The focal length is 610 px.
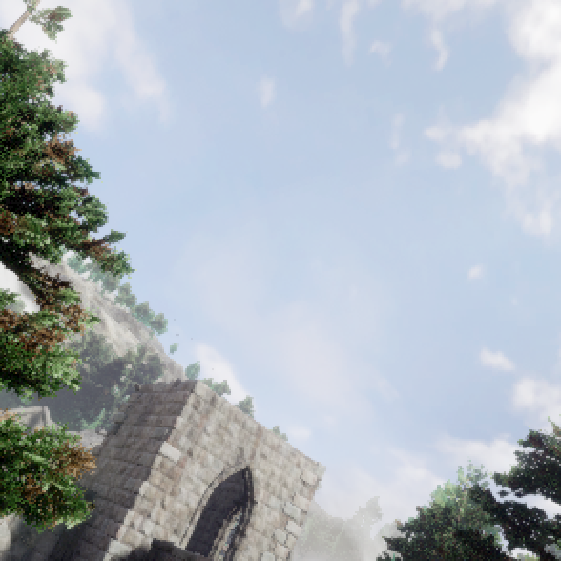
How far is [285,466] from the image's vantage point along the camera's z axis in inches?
794

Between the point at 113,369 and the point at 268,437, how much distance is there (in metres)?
37.0

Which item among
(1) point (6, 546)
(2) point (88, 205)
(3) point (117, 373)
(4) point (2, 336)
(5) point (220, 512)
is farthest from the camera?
(3) point (117, 373)

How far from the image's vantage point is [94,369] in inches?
2104

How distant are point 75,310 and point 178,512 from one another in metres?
12.8

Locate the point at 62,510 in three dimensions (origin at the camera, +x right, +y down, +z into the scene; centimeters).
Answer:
(-169, 179, 458)

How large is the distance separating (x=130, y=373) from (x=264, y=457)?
121 feet

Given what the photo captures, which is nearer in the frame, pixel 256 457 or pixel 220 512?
pixel 256 457

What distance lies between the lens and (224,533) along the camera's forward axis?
22.5m

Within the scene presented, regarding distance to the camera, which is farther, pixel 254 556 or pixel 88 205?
pixel 254 556

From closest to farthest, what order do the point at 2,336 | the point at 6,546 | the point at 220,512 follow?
the point at 2,336, the point at 6,546, the point at 220,512

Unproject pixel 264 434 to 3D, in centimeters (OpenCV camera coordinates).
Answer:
(-57, 515, 1988)

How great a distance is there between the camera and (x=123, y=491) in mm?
17665

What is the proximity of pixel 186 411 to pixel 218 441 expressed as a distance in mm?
1499

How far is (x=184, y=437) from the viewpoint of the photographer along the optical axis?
18.1 m

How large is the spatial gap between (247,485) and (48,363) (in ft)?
52.4

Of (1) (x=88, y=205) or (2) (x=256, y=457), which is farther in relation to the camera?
(2) (x=256, y=457)

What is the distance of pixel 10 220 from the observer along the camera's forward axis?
494 centimetres

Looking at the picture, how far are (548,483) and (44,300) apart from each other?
10604 millimetres

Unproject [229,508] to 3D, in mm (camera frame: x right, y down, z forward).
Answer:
(-1961, 8797, 22889)

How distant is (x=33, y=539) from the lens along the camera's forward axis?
1736cm

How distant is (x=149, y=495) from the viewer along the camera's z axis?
56.2 ft

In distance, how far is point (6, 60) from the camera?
551 cm
